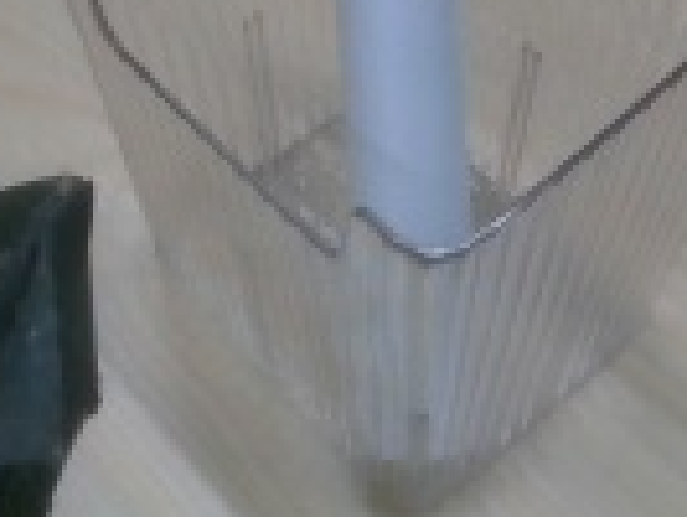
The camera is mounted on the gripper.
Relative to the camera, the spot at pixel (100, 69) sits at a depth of 219 mm.
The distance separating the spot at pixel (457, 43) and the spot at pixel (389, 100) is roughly 18 mm.
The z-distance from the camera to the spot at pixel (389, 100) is 211 mm.
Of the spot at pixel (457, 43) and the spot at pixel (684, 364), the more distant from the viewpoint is the spot at pixel (684, 364).
